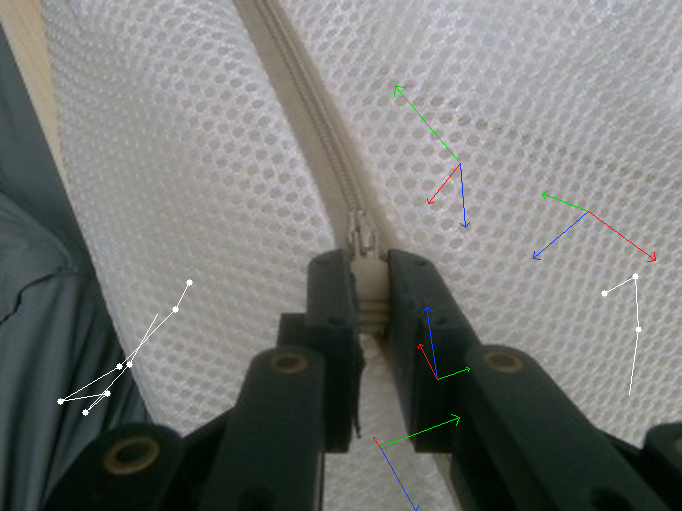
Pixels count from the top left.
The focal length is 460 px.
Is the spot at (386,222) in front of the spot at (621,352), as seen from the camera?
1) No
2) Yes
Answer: 2)
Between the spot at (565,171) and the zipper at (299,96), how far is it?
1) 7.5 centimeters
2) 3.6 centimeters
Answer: 1)
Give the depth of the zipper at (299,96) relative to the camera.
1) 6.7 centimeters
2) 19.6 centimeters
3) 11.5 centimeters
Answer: 3)
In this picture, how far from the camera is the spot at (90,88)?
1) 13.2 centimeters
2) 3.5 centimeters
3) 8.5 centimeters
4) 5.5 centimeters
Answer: 1)
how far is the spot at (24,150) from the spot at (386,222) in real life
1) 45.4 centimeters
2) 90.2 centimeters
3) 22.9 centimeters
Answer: 3)
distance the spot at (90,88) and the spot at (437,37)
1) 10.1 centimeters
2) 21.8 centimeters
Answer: 1)
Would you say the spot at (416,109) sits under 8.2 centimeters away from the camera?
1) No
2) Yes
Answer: 1)
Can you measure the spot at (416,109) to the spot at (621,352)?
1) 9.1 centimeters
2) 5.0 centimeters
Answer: 1)
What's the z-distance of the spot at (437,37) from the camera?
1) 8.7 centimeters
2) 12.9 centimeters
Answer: 2)
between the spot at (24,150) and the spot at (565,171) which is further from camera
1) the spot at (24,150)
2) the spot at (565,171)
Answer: 1)
